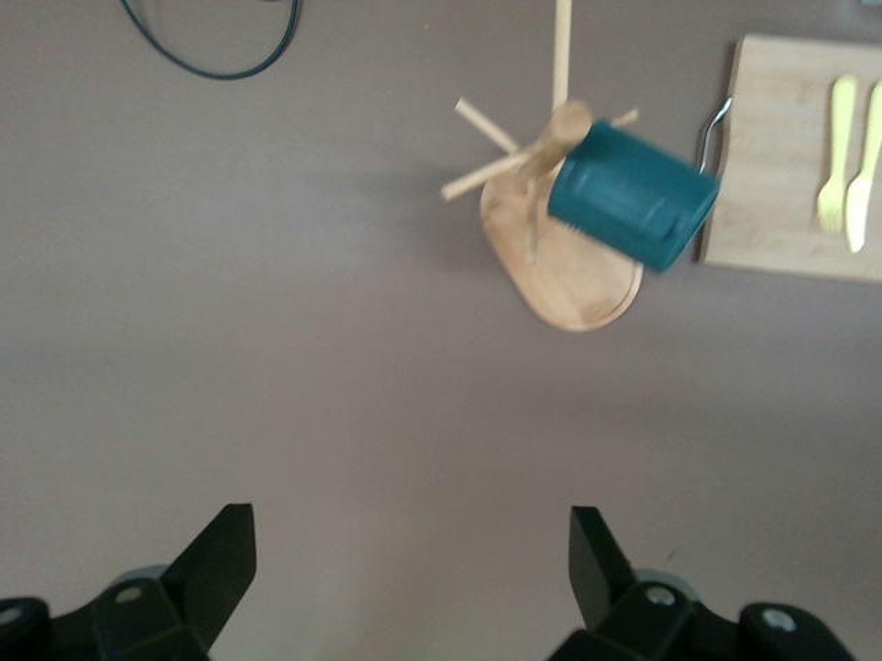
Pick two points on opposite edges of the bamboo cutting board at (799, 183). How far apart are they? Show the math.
Physical size: about 24.2 cm
Edge pixels: (791, 272), (812, 41)
Size in the image = sqrt((812 - 791)^2 + (272 - 41)^2) = 232 px
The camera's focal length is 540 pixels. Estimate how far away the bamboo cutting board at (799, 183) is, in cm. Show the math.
Distance = focal length * physical size / size in the image = 540 * 24.2 / 232 = 56.3 cm
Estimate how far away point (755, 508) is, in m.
0.650
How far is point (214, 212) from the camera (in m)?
0.625
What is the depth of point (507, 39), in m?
0.585
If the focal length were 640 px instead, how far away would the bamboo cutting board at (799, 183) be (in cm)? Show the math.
Distance = focal length * physical size / size in the image = 640 * 24.2 / 232 = 66.8 cm
